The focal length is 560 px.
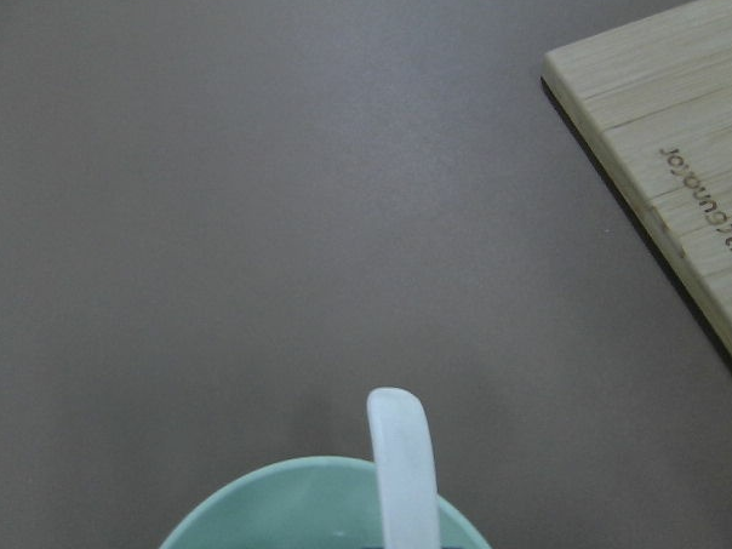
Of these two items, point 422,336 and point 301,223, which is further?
point 301,223

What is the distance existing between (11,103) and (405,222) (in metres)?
0.287

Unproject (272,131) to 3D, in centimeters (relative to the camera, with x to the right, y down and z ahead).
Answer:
(-5.7, -8.7, 34.0)

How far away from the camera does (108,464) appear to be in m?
0.265

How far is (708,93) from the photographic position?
0.295 metres

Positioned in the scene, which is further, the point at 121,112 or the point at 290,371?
the point at 121,112

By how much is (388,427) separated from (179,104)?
297 millimetres

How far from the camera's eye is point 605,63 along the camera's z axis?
312 mm

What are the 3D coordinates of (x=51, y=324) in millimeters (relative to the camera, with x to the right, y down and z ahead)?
(-170, 27, 301)

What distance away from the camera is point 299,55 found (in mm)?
365

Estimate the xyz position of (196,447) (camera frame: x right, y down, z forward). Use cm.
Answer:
(-8.0, 8.2, 26.4)

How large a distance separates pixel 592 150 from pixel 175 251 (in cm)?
23.7

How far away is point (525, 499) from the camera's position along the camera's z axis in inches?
9.34

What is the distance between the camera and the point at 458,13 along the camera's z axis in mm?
364

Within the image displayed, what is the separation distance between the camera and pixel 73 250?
32.0cm

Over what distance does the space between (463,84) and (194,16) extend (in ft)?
0.652

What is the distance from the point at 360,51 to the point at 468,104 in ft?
0.270

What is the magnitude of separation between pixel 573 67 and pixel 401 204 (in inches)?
4.89

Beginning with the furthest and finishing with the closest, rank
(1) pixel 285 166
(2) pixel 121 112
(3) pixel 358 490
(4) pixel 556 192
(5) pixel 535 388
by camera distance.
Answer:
(2) pixel 121 112
(1) pixel 285 166
(4) pixel 556 192
(5) pixel 535 388
(3) pixel 358 490

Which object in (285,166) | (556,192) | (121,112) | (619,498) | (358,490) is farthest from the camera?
(121,112)

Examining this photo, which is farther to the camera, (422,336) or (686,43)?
(686,43)

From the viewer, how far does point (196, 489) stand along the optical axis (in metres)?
0.255

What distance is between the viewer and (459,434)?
0.826ft
